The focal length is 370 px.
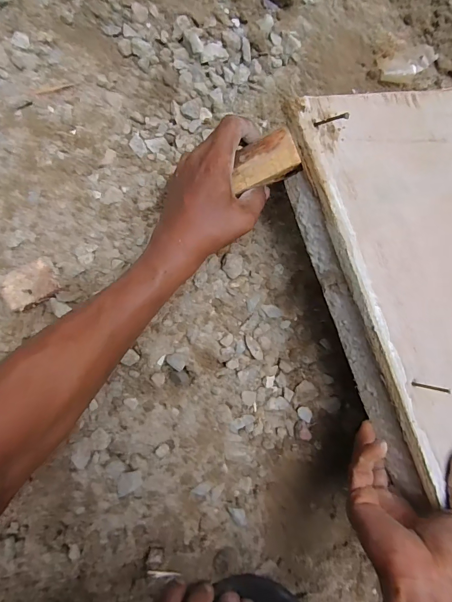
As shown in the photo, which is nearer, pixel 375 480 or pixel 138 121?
pixel 375 480

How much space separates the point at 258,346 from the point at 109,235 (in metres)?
0.202

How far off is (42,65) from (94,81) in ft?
0.240

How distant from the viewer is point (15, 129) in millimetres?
399

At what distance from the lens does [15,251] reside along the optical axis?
38.6cm

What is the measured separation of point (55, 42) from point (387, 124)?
410 mm

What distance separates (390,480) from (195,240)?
29.7 centimetres

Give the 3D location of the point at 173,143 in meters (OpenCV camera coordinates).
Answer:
(-0.061, -0.183, 0.417)

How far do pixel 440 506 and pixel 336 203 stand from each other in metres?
0.268

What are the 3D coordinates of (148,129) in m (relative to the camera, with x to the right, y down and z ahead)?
(-0.089, -0.200, 0.416)

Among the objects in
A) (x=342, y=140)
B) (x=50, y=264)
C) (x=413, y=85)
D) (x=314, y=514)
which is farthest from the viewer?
(x=413, y=85)

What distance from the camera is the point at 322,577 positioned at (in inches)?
16.31

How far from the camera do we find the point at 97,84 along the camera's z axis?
427 millimetres

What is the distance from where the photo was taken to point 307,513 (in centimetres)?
41.4

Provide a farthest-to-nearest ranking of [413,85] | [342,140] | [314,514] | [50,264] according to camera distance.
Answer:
[413,85] → [314,514] → [50,264] → [342,140]

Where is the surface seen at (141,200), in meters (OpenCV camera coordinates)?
(-0.093, -0.112, 0.401)

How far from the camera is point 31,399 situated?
0.746 feet

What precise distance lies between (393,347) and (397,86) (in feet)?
1.265

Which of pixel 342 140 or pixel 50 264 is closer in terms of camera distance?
pixel 342 140

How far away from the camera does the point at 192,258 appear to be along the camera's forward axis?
303 millimetres

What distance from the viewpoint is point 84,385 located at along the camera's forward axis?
0.837 ft

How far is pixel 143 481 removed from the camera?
38.5 centimetres
